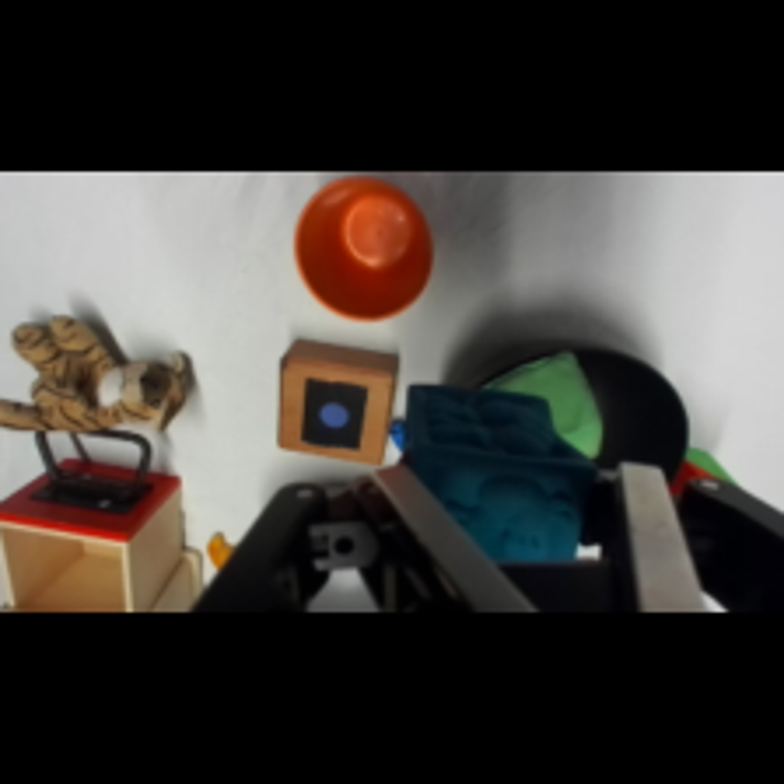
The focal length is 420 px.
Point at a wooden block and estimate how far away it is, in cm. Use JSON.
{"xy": [376, 372], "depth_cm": 32.0}
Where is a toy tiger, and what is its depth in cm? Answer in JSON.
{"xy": [78, 386], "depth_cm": 33.1}
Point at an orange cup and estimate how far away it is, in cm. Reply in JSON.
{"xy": [362, 246], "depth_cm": 30.9}
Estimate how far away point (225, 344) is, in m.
0.36
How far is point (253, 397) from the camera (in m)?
0.38
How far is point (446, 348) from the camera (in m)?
0.34
